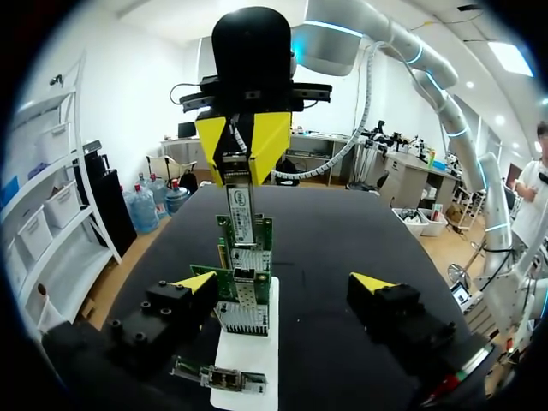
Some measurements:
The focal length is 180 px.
### How distant is point (378, 197) from the optical module @ (241, 201) in centimeters? Digits only.
65.0

### what is distance of the optical module @ (241, 201) to the camera
Measure in centimeters. Digits only.
10.7

### Compare the depth of point (333, 123) and point (407, 241). Which is farther?
point (333, 123)

### Can you estimate how far point (254, 157) is from point (343, 127) in centimeters? Digits only.
293.2

### Tell me if point (378, 197) is nearer to the camera than 120 cm. (yes/no)
Yes

### How far does the camera sit from point (258, 283) in centimeters? Digits only.
13.3

### Range to point (343, 127) in centimeters? Digits only.
254.2

